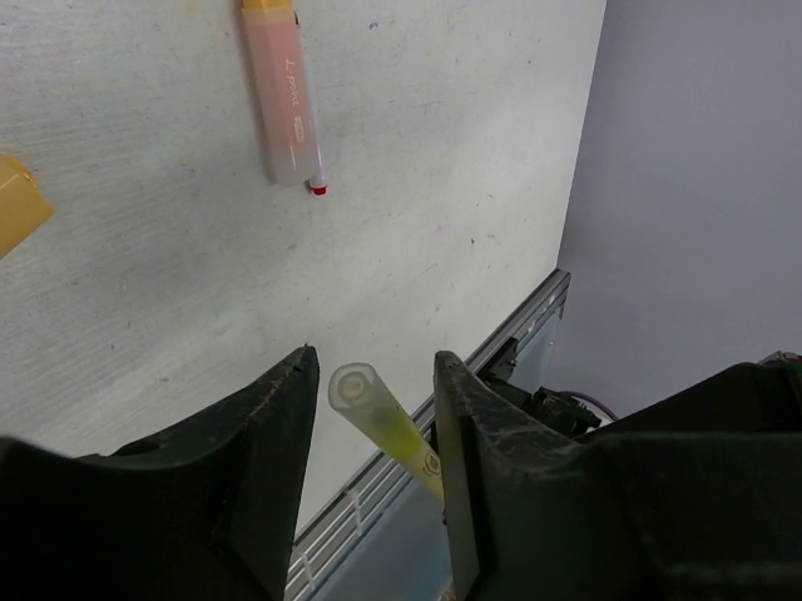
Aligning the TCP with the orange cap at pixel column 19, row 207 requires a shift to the left.
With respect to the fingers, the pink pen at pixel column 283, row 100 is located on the left.
